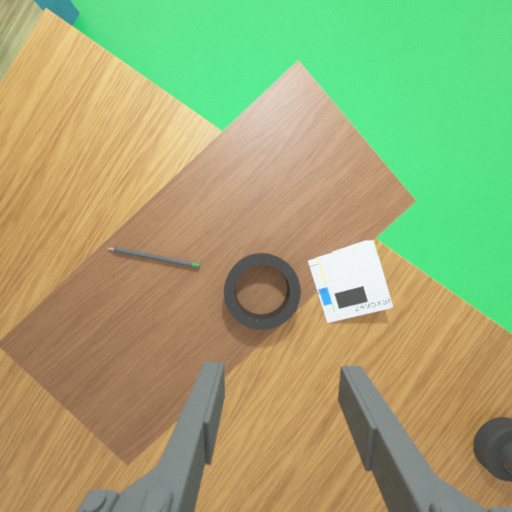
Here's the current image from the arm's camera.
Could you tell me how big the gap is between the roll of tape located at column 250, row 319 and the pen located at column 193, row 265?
0.041 m
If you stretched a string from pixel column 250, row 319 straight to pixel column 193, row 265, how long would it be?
0.110 m
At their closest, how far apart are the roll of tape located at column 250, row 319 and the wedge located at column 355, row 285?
0.025 m
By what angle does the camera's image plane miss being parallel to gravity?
86 deg
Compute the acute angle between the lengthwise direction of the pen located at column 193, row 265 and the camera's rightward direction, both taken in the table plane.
12 deg
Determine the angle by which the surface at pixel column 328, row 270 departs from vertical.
77 deg
